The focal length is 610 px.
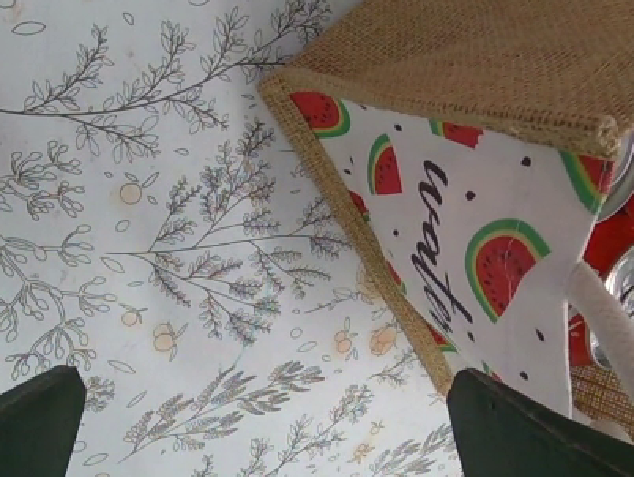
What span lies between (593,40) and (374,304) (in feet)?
0.563

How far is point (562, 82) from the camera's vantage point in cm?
18.5

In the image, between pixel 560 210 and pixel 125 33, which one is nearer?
pixel 560 210

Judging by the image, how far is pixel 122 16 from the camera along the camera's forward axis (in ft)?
0.773

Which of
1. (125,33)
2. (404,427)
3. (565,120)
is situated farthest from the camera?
(404,427)

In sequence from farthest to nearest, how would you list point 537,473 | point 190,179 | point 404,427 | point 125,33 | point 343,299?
point 404,427, point 343,299, point 190,179, point 125,33, point 537,473

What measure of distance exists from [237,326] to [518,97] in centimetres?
16.5

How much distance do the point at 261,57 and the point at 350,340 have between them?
0.495 feet

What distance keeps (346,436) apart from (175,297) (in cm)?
13.9

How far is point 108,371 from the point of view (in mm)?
263

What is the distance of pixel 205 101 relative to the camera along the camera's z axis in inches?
10.22

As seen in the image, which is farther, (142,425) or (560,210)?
(142,425)

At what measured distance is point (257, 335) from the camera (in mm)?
299

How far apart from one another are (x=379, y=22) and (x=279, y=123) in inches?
2.33

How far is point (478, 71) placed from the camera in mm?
212

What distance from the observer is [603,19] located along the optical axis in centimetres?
21.1

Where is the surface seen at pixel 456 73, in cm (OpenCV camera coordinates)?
(4.8, -5.6, 22.0)

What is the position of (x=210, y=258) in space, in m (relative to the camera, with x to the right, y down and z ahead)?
(-0.048, 0.009, 0.276)

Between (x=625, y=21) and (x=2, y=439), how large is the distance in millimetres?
210

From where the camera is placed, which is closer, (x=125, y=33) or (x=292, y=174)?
(x=125, y=33)

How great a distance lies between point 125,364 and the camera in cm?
26.6

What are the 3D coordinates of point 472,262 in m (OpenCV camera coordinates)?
(0.054, 0.009, 0.219)

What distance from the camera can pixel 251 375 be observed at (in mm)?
303
